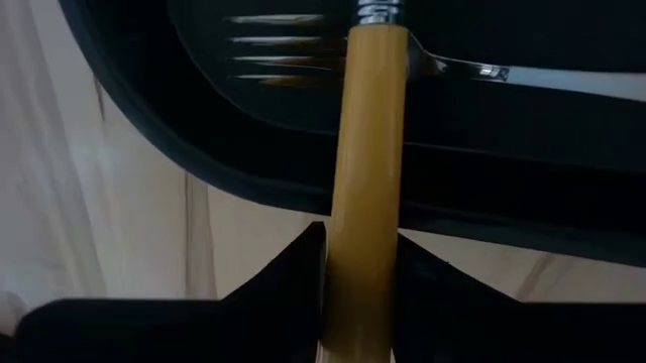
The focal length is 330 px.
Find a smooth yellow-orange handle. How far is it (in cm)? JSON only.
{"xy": [365, 182], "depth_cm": 8.4}
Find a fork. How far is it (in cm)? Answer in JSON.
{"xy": [278, 61], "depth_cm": 11.3}
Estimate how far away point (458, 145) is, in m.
0.112
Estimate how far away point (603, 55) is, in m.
0.093
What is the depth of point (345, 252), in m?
0.083
